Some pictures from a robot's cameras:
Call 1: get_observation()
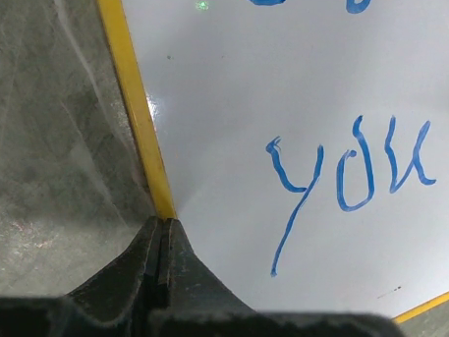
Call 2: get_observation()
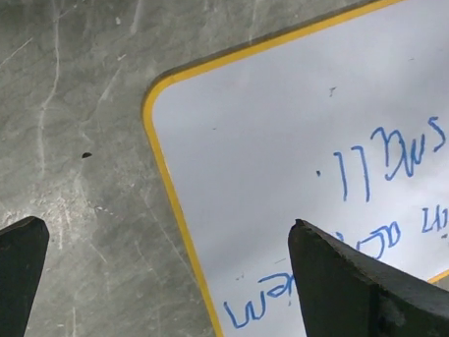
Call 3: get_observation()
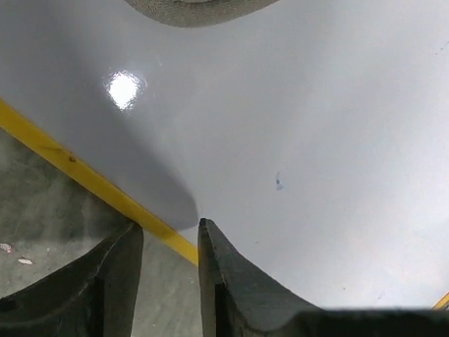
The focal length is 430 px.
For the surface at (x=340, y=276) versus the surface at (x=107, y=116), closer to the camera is the surface at (x=107, y=116).
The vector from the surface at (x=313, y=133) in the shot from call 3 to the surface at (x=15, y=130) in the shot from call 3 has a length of 106 millimeters.
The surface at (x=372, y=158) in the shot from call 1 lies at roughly 180 millimeters from the camera.
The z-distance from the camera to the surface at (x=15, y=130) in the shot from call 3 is 109 millimeters.
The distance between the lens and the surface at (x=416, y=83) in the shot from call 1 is 170 millimeters.
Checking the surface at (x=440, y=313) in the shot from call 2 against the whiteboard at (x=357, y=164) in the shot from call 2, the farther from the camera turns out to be the whiteboard at (x=357, y=164) in the shot from call 2.
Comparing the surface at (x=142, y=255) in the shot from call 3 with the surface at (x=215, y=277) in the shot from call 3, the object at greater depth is the surface at (x=142, y=255) in the shot from call 3.
